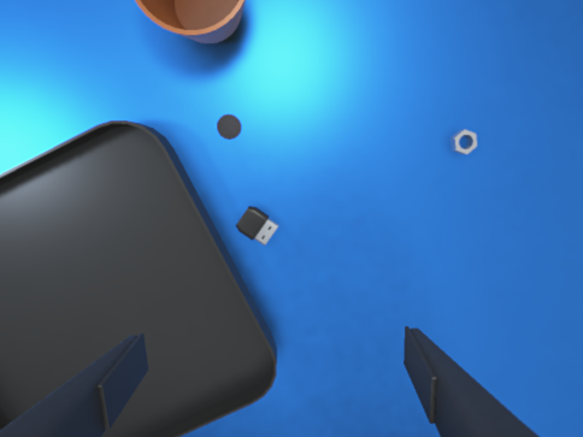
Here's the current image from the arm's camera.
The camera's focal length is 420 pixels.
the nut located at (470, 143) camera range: 384 mm.
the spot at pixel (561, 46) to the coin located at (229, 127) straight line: 303 mm.
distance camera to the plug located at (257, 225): 384 mm.
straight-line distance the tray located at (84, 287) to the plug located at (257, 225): 174 mm.
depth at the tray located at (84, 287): 397 mm.
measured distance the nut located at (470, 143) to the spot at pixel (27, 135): 396 mm.
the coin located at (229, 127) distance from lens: 379 mm.
